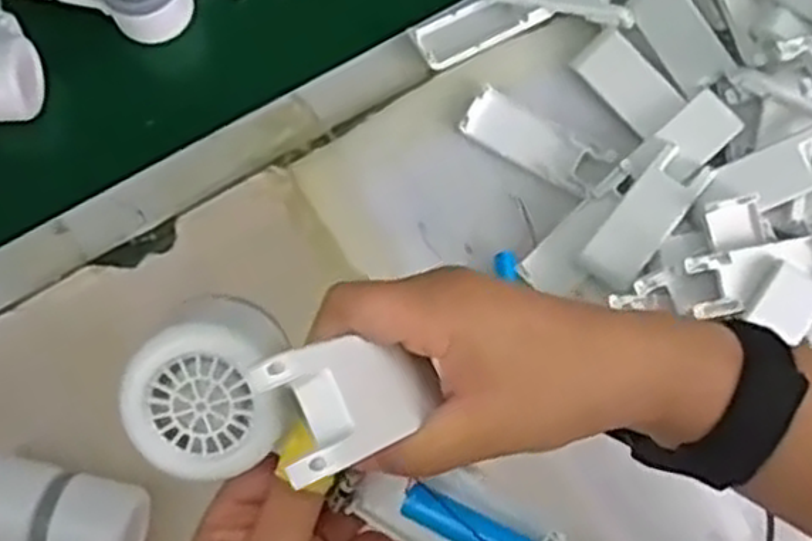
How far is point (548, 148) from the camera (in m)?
0.672
